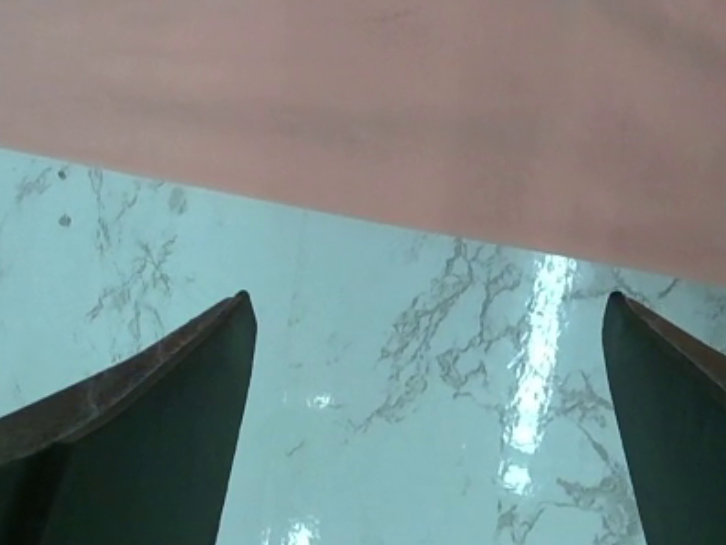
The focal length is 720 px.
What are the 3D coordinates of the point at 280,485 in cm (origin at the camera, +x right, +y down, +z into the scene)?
(-3.5, 9.2, 32.2)

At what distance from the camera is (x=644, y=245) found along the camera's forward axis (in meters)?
0.217

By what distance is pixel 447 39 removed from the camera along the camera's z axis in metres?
0.253

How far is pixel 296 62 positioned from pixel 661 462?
23.2 cm

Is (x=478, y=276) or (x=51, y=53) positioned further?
(x=51, y=53)

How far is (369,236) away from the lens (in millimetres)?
282

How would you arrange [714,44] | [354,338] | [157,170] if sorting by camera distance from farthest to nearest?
[157,170]
[354,338]
[714,44]

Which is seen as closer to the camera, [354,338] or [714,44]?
[714,44]

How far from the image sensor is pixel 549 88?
23.1 centimetres

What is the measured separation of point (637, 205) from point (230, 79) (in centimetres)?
18.9

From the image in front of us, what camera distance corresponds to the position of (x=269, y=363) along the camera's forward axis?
32.0 centimetres

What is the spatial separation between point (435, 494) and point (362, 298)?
0.080m

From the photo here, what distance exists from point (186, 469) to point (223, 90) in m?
0.240

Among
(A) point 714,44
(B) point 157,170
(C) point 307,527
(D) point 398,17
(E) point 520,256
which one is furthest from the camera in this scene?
(B) point 157,170

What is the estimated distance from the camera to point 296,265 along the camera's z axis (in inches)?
12.05

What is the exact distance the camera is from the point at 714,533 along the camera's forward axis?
9.0 cm

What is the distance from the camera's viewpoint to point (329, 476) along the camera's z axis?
304 millimetres

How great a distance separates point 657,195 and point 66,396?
0.178 metres

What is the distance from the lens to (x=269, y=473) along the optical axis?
12.81 inches

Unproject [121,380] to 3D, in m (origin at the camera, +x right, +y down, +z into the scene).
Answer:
(-0.034, 0.015, 0.105)

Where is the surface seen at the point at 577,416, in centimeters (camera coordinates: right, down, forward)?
(7.2, 4.8, 23.7)

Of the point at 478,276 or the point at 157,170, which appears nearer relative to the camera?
the point at 478,276
